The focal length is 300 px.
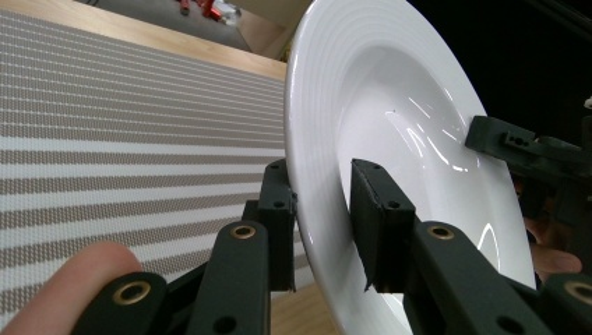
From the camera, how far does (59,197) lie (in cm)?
18.6

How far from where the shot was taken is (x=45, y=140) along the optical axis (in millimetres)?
204

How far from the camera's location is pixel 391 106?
185mm

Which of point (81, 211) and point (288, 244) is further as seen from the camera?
point (81, 211)

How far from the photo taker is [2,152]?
18.4 centimetres

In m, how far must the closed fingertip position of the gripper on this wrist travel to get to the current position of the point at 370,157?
0.06

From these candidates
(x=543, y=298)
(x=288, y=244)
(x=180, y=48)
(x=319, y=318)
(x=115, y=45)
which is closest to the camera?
(x=543, y=298)

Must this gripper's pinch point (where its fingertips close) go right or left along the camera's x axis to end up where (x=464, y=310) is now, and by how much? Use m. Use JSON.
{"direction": "right", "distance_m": 0.018}

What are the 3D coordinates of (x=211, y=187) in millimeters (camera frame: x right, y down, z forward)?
(-73, 17, 260)

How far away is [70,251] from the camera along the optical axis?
17.0 cm

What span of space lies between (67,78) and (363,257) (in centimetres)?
28.1

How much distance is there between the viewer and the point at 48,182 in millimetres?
188

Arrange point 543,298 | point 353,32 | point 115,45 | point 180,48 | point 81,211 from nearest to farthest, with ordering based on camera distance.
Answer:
1. point 543,298
2. point 353,32
3. point 81,211
4. point 115,45
5. point 180,48

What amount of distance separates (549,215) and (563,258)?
4.2 cm

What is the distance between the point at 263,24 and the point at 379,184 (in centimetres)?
231.8

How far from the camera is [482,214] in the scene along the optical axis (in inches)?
7.70

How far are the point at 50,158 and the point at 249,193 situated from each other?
0.484 ft

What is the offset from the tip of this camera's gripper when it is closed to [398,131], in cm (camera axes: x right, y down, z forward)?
(5.3, -2.9, 7.2)

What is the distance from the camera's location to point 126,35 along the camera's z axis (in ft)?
1.09

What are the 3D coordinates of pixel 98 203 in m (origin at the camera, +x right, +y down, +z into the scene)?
(-0.129, 0.023, 0.197)

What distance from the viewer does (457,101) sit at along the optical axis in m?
0.20

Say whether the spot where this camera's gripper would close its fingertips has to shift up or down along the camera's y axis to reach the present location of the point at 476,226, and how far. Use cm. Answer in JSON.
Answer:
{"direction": "down", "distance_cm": 3.1}

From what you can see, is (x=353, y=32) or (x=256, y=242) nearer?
(x=256, y=242)

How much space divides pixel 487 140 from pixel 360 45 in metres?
0.13

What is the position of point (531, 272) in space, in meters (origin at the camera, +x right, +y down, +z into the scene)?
(0.147, 0.066, 0.188)

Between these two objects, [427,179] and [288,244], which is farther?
[427,179]

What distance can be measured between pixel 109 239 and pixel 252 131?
0.19 m
